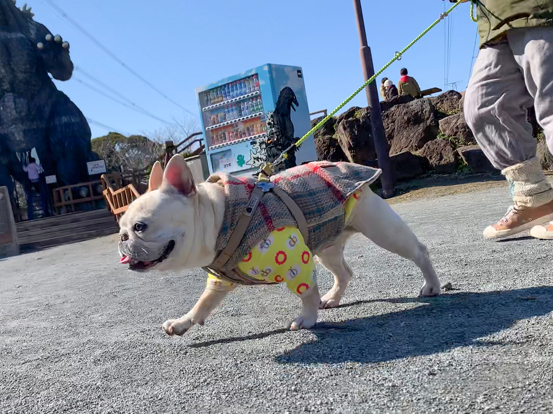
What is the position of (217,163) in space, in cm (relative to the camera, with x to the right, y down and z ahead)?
(-165, -124, 1449)

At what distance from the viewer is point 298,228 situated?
7.81 feet

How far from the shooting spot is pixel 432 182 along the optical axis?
11.7 meters

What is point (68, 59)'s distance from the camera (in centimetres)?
1838

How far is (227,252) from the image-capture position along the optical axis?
2266 mm

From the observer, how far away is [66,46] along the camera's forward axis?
1819 cm

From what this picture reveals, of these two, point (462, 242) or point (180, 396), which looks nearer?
point (180, 396)

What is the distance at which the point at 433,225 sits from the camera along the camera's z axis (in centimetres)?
566

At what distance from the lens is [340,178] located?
262 centimetres

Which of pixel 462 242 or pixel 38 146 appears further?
pixel 38 146

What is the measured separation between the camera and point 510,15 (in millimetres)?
3217

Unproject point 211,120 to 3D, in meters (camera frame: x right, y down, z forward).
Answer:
(-1.85, -2.47, 14.68)

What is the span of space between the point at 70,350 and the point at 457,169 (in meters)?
10.8

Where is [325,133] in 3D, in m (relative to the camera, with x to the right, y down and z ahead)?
(1.37, -2.08, 14.69)

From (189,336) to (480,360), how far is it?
137cm

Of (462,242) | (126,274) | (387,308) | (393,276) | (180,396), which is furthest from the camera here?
(126,274)

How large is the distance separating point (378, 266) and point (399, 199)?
7.27 meters

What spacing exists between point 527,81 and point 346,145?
33.8ft

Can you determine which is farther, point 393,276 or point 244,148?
point 244,148

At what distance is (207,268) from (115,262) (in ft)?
17.3

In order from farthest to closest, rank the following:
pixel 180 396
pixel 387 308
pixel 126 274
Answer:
pixel 126 274, pixel 387 308, pixel 180 396

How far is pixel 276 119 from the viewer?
43.3 feet

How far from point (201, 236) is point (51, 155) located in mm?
18697
